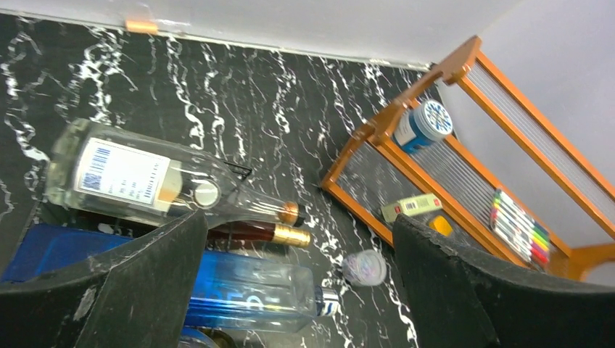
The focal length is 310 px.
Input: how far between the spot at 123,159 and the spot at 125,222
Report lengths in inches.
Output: A straight line from the spot at 123,159 to the spot at 125,222 would be 5.5 in long.
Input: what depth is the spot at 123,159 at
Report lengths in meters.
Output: From the viewpoint of this photo, the spot at 123,159 is 0.282 m away.
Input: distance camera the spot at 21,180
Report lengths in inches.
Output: From the lens, the spot at 21,180 is about 15.8 in away.
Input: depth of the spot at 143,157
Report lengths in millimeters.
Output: Measured from the camera, the spot at 143,157 is 290 mm away.
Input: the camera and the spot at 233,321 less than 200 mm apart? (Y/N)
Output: N
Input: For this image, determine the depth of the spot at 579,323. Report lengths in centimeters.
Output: From the viewpoint of this photo, the spot at 579,323 is 5.2 cm away.
